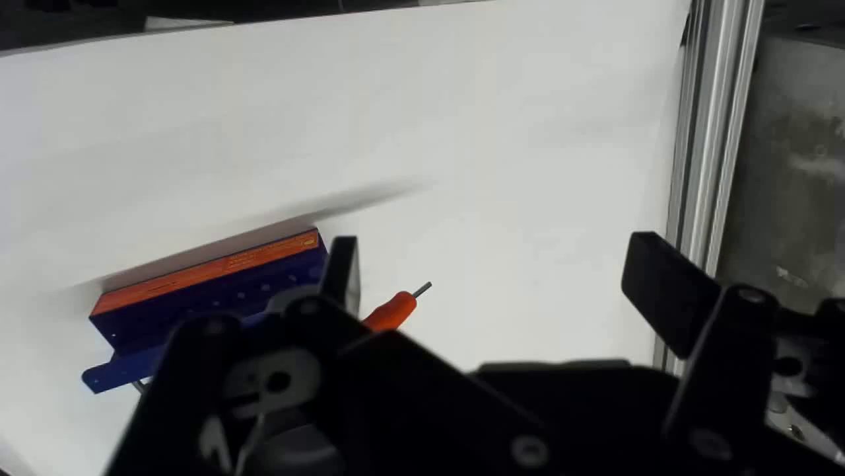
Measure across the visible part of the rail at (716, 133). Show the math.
Physical size ≈ 6.7 cm
Edges: (677, 127), (739, 138)
Size in the image = √((739 - 677)² + (138 - 127)²) = 63 px
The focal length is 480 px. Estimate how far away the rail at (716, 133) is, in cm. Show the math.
Distance = focal length × physical size / size in the image = 480 × 6.7 / 63 = 51.0 cm
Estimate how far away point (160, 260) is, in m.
0.442
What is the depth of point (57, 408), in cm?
47.2
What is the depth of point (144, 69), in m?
0.369
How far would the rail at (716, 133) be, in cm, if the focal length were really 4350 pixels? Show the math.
Distance = focal length × physical size / size in the image = 4350 × 6.7 / 63 = 462.6 cm
